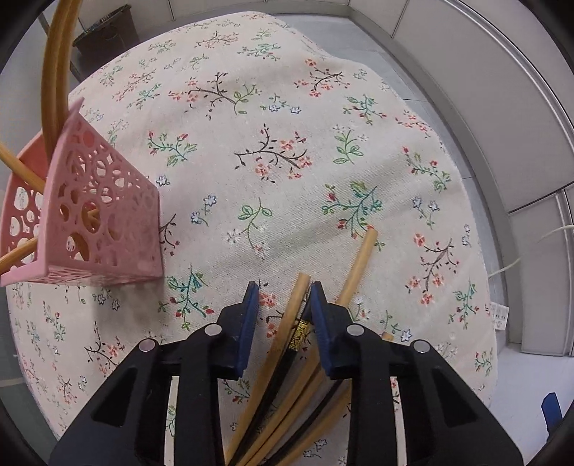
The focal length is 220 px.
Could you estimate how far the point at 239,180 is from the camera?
14.9cm

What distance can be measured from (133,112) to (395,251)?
26.4cm

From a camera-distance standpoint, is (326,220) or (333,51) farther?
(333,51)

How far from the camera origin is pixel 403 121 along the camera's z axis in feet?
0.568

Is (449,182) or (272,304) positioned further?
(449,182)

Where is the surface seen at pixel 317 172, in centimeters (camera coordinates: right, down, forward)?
(2.2, -4.4, 15.1)

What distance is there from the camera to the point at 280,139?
0.158 metres

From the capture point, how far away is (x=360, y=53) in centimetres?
58.2

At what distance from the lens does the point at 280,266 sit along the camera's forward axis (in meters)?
0.137

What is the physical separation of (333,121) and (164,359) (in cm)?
19.2

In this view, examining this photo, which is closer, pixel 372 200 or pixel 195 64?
pixel 372 200

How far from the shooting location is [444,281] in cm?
13.9

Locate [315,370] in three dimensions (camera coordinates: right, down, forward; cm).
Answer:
(1.8, 8.7, 12.1)

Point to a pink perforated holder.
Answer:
(93, 222)

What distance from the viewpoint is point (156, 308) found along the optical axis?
12.7cm

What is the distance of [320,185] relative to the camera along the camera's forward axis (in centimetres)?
14.8

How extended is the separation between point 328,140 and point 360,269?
10.0cm

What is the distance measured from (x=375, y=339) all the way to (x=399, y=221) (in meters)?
0.103

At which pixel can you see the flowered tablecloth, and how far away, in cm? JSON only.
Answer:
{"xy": [273, 151], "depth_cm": 15.5}
